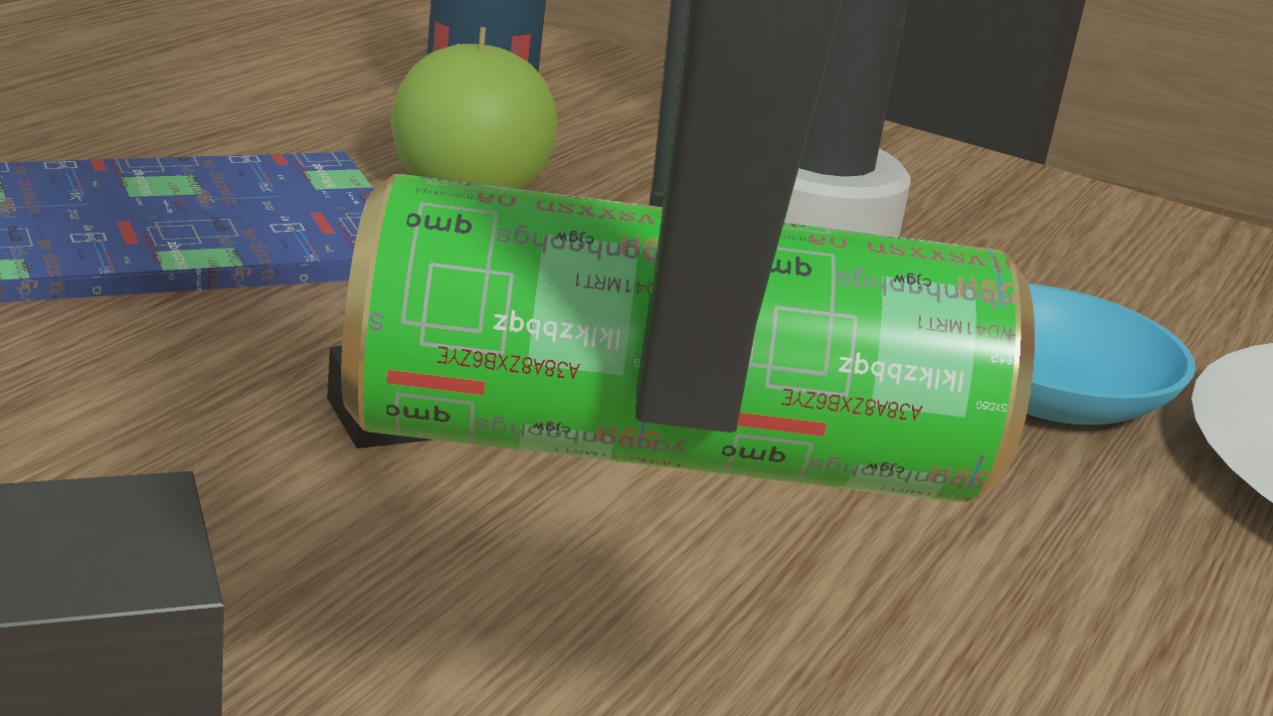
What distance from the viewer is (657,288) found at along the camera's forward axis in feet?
0.977

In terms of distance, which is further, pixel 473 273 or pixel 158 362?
pixel 158 362

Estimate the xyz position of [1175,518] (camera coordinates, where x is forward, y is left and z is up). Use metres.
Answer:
(0.605, -0.194, -0.058)

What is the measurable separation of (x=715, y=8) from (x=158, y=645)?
0.214 meters

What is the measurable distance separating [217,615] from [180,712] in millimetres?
28

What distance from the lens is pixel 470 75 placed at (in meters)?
0.752

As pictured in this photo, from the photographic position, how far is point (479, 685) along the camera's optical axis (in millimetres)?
469

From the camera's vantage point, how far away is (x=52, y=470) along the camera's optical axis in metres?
0.540

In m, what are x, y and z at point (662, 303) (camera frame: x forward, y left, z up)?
(0.299, -0.005, 0.010)

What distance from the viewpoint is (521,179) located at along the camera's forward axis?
0.772 m

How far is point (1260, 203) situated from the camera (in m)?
3.247

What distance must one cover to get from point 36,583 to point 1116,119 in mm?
3138

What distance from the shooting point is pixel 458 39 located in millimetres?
843

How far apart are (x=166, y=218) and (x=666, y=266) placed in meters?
0.464

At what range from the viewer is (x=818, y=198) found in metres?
0.772

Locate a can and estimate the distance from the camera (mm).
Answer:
(568, 324), 320 mm

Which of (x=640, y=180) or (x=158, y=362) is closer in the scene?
(x=158, y=362)
